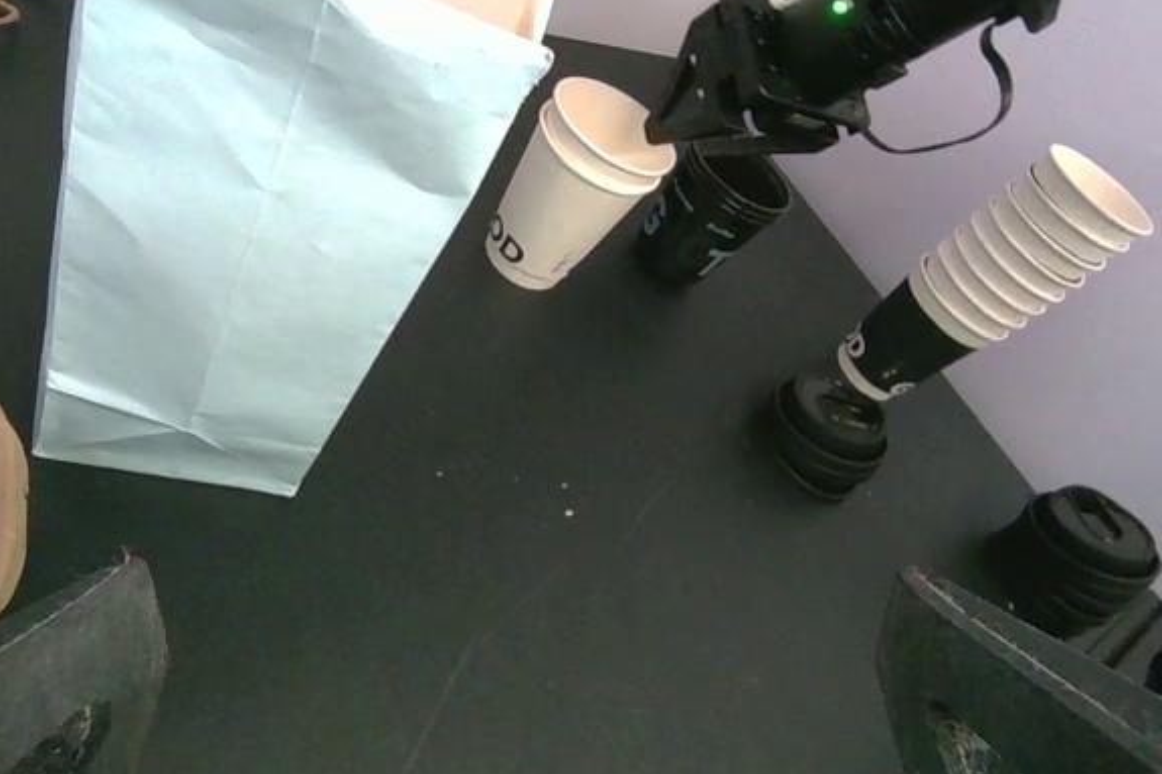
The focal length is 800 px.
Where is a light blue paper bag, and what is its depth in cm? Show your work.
Position in the image: (287, 124)
Edges: (66, 166), (453, 228)
Size in pixels = √((453 − 66)² + (228 − 166)²) = 392 px
Actual size ≈ 11.4 cm
Depth = focal length × actual size / size in pixels = 800 × 11.4 / 392 = 23.3 cm
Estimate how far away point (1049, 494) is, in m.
0.591
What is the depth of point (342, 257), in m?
0.251
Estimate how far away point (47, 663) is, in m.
0.073
